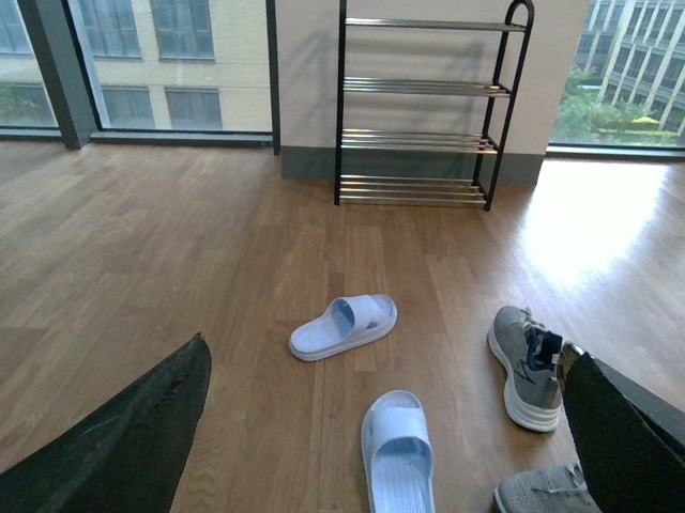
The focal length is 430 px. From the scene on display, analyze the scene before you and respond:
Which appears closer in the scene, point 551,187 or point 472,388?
point 472,388

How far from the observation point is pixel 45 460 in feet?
0.207

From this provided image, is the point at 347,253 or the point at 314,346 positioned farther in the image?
the point at 347,253

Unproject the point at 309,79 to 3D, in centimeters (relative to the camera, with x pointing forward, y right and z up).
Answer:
(134.7, -10.1, 58.0)

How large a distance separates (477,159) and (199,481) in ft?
4.181

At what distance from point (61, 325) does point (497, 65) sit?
133.2 cm

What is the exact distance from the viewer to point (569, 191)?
4.866 ft

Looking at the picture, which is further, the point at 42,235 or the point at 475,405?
the point at 42,235

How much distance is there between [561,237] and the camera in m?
1.204

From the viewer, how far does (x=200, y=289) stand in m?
0.962

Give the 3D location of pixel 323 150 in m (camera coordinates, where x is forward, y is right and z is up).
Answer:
(1.461, -0.062, 0.385)

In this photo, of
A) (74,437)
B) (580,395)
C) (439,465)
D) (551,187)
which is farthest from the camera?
(551,187)

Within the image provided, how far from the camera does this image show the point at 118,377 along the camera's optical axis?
2.391ft

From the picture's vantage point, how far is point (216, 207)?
52.49 inches

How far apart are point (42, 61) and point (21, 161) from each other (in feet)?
1.289

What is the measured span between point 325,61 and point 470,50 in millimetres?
436

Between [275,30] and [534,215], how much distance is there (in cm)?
102.6

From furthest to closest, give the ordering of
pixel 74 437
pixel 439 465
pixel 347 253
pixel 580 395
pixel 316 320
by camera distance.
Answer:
pixel 347 253 > pixel 316 320 > pixel 439 465 > pixel 580 395 > pixel 74 437

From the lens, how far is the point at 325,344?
778 millimetres

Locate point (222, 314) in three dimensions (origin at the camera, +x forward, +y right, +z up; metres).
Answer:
(0.888, -0.249, -0.108)

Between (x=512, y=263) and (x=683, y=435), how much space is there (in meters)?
1.080

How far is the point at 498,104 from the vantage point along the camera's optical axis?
137.2 centimetres

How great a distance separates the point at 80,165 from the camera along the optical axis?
1.657 metres
